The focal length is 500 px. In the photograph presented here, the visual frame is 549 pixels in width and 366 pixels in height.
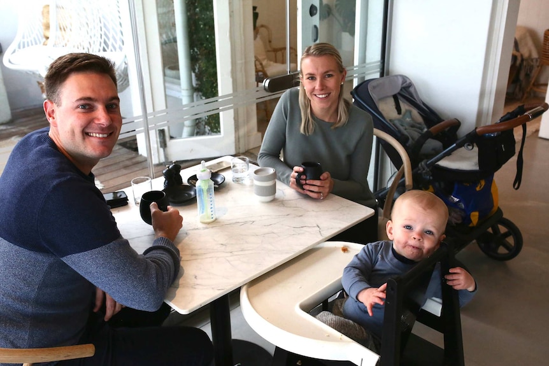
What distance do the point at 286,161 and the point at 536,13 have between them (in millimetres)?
5881

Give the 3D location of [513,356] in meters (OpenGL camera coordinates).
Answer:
(1.00, -0.73, -2.09)

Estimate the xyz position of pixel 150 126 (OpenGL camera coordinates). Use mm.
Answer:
(-577, 264, -2318)

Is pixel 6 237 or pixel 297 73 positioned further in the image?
pixel 297 73

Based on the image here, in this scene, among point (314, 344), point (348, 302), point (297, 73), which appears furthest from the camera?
point (297, 73)

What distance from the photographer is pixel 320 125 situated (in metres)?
2.03

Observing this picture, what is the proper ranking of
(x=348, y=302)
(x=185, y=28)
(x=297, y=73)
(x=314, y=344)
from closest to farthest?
(x=314, y=344) → (x=348, y=302) → (x=185, y=28) → (x=297, y=73)

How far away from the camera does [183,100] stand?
8.13 feet

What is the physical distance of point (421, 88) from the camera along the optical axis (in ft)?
10.4

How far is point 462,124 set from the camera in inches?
119

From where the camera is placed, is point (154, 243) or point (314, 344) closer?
point (314, 344)

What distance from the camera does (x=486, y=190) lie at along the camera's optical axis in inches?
101

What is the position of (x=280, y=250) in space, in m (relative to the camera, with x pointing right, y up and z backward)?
(0.02, -0.19, -1.43)

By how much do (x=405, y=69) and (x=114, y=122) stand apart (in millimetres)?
2376

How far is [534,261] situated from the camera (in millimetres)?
2812

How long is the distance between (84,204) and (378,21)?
2.62m

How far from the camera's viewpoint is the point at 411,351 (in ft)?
4.42

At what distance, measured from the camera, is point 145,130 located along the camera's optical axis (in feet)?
7.55

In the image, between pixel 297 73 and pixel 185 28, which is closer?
pixel 185 28

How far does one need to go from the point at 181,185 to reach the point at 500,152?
1.55 metres

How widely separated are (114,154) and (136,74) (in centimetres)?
40

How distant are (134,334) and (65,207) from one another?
1.58 feet

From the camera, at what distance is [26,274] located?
115 cm
